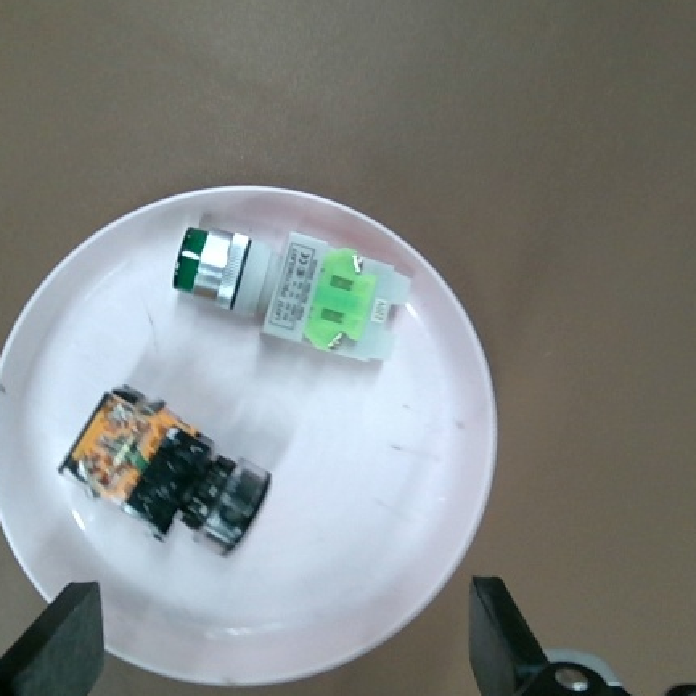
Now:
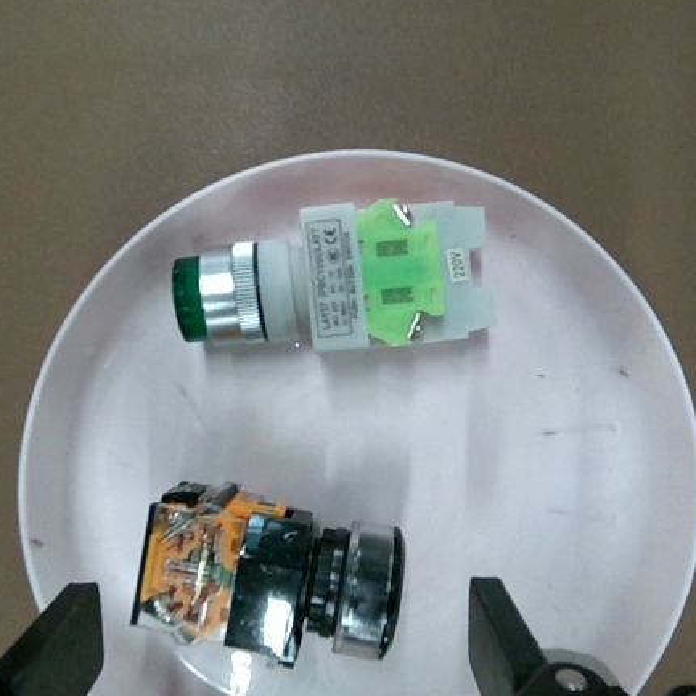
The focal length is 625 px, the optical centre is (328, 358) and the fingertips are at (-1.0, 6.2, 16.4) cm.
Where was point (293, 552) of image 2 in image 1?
[194, 461]
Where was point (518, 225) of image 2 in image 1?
[429, 300]
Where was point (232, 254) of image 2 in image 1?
[231, 241]
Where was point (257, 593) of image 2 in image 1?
[158, 481]
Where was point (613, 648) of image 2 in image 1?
[381, 606]
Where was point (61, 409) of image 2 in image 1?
[55, 300]
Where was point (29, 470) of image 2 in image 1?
[17, 336]
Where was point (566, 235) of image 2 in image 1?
[457, 319]
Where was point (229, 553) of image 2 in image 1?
[148, 446]
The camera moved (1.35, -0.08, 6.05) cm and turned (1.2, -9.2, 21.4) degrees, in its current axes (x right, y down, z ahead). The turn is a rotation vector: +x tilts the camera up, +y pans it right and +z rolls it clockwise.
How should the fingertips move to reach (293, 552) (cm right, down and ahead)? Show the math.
In image 1: (194, 461)
Lens distortion: small
Without the rotation = (194, 461) rotated by (-1.2, 9.2, -21.4) degrees = (342, 495)
Parallax in y = 495 - 552 = -57 px
Pixels from centre = 495 - 358 = 137 px
Depth = (focal length · move down - pixels from centre · move ahead) / parallax = (625 · (-0.08) - 137 · 6.05) / (-57) = (-50 - 828.85) / (-57) = -878.85 / (-57) = 15.4 cm
Right of the camera = (x - centre x) · depth / focal length = (293 - 328) · 15.4 / 625 = -0.9 cm
Down from the camera = (y - centre y) · depth / focal length = (552 - 358) · 15.4 / 625 = 4.8 cm
From the fingertips = (right, down, depth) - fingertips = (-0.9, 4.8, 15.4) - (-1.0, 6.2, 16.4) = (0.1, -1.4, -1.0) cm
If I closed now, would that point be between the fingertips? maybe
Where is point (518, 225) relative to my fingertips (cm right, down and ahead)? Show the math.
In image 1: (429, 300)
Lens distortion: small
Without the rotation = (429, 300) rotated by (-1.2, 9.2, -21.4) degrees = (506, 258)
Parallax in y = 258 - 225 = 33 px
Pixels from centre = 258 - 358 = -100 px
Depth = (focal length · move down - pixels from centre · move ahead) / parallax = (625 · (-0.08) - (-100) · 6.05) / 33 = (-50 - (-605)) / 33 = 555 / 33 = 16.8 cm
Right of the camera = (x - centre x) · depth / focal length = (518 - 328) · 16.8 / 625 = 5.1 cm
Down from the camera = (y - centre y) · depth / focal length = (225 - 358) · 16.8 / 625 = -3.6 cm
From the fingertips = (right, down, depth) - fingertips = (5.1, -3.6, 16.8) - (-1.0, 6.2, 16.4) = (6.1, -9.8, 0.4) cm
If I closed now, would that point be between the fingertips? no
